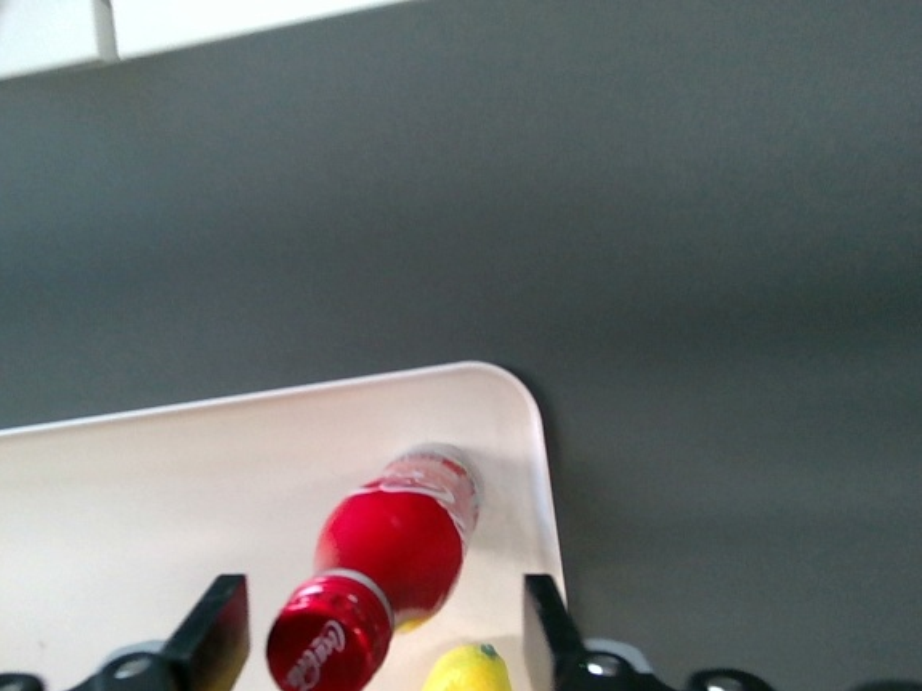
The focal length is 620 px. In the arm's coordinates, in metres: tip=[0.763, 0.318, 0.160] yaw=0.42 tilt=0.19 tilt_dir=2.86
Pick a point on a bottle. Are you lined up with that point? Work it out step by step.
Bottle: pixel (393, 544)
Spot straight below the gripper: (377, 597)
Gap right in the image ≈ 0.001 m
Gap up in the image ≈ 0.009 m
Image right, in the arm's axes = (cos(yaw), sin(yaw)) = (cos(0.42), sin(0.42)) = (0.913, 0.408)
Image up, in the arm's axes = (-sin(yaw), cos(yaw)) = (-0.408, 0.913)
Move = gap right × image right + gap up × image up = 0.001 × (0.913, 0.408) + 0.009 × (-0.408, 0.913) = (-0.003, 0.009) m
Target = tip + move = (0.763, 0.318) + (-0.003, 0.009) = (0.760, 0.327) m
Distance to move = √((-0.003)² + 0.009²) = 0.009 m
Lined up (within 0.02 m)? 0.009 < 0.02, so yes
